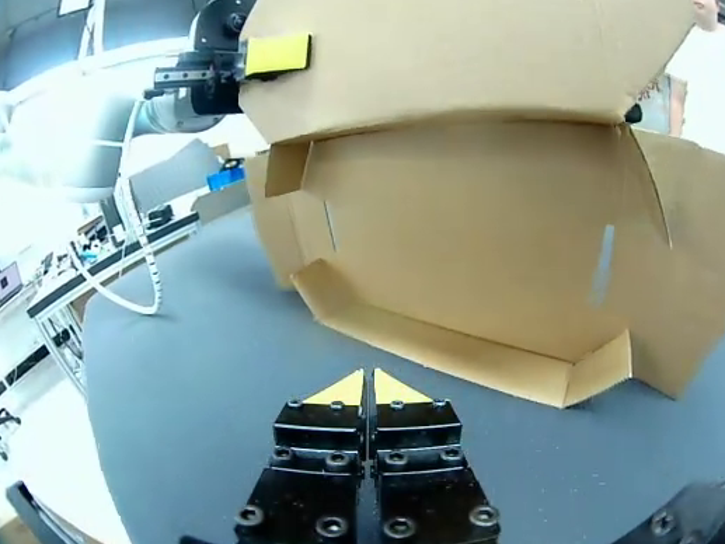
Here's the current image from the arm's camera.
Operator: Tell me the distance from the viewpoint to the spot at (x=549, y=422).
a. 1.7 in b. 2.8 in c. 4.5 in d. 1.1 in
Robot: c. 4.5 in
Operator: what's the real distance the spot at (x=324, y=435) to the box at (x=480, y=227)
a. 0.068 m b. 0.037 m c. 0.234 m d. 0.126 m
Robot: d. 0.126 m
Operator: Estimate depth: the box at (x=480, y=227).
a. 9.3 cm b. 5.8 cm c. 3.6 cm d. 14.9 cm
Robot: d. 14.9 cm
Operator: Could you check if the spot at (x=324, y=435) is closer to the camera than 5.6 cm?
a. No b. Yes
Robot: a. No
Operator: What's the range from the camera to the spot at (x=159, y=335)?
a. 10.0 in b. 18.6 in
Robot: a. 10.0 in
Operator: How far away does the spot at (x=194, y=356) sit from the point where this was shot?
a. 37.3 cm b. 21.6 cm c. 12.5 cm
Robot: b. 21.6 cm
